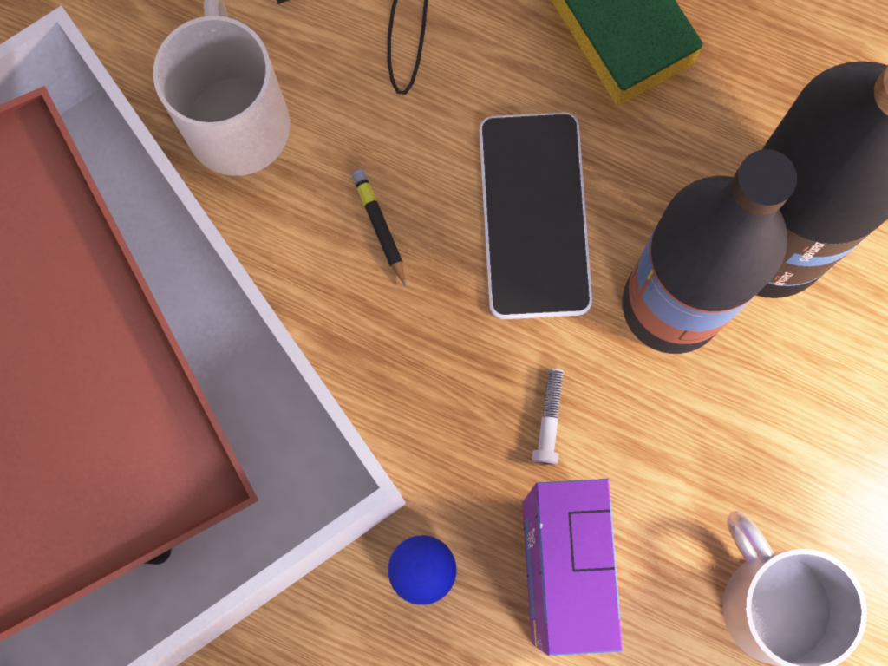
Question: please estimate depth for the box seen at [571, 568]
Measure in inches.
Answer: About 29.9 in from the camera.

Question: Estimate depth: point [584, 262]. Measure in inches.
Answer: 38.2 in from the camera.

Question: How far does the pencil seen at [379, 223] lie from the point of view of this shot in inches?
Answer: The pencil seen at [379, 223] sits about 38.4 in away.

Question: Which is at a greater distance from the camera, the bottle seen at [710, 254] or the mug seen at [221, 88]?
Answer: the mug

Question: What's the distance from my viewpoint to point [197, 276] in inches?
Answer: 38.4 in, roughly.

